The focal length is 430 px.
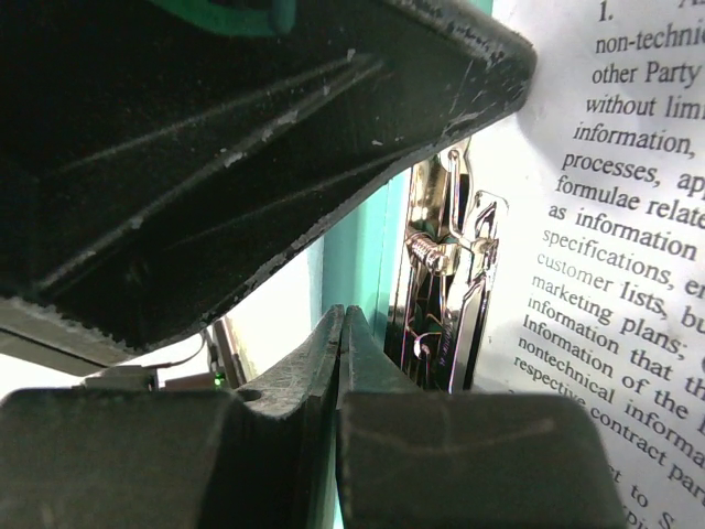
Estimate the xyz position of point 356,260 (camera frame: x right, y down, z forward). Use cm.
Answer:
(-0.2, -0.1, 15.0)

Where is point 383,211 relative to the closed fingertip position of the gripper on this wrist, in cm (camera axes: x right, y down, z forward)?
(1.2, -3.4, -1.3)

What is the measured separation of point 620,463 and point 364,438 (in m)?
0.061

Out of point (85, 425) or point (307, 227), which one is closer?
point (85, 425)

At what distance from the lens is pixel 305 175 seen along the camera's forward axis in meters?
0.071

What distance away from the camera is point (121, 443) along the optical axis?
0.032 metres

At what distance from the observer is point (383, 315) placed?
142 millimetres

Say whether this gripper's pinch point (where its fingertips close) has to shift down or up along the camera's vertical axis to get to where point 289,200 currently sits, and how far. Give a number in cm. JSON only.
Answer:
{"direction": "up", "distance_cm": 2.9}

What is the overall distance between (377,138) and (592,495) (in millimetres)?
58

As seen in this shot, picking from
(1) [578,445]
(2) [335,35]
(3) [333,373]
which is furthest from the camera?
(3) [333,373]

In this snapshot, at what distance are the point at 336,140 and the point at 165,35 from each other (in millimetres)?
28

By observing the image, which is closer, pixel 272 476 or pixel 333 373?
pixel 272 476

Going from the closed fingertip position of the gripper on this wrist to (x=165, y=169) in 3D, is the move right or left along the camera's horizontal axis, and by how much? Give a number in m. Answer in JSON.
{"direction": "left", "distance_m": 0.020}

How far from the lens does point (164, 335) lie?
0.216 feet

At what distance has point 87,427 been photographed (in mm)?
32

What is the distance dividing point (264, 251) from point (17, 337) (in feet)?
0.111

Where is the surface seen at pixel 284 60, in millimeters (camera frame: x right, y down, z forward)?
(-10, -25, 54)

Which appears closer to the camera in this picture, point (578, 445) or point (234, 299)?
point (578, 445)

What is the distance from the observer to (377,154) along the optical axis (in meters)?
0.075

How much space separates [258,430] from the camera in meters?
0.043

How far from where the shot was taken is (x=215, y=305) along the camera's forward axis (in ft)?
0.222

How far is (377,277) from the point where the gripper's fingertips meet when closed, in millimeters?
18

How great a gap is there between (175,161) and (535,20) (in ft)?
0.219

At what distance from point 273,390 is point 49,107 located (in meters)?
0.053

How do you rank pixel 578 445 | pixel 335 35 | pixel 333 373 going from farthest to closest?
1. pixel 333 373
2. pixel 335 35
3. pixel 578 445

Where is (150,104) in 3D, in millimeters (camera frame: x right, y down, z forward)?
(-25, -19, 51)

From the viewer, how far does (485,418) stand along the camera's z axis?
0.033 metres
